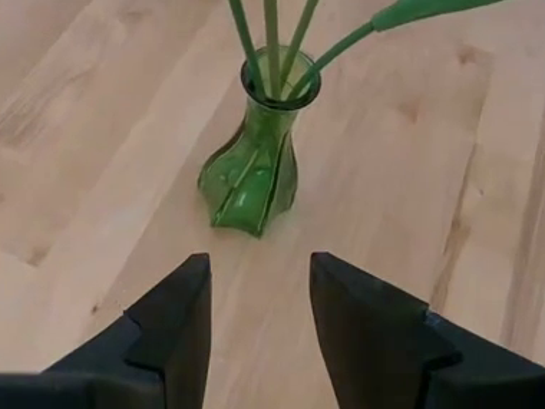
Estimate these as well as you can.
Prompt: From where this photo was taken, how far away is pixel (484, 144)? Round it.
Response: The camera's distance to pixel (484, 144) comes out to 38 cm.

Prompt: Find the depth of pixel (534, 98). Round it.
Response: The depth of pixel (534, 98) is 41 cm.

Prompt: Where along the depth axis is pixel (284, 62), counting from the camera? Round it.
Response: The z-distance from the camera to pixel (284, 62) is 21 cm.

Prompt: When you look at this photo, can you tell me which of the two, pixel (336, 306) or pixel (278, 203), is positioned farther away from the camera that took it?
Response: Of pixel (336, 306) and pixel (278, 203), the camera is farther from pixel (278, 203).

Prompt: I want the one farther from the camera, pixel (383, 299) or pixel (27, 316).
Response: Looking at pixel (383, 299) and pixel (27, 316), the one further back is pixel (27, 316).

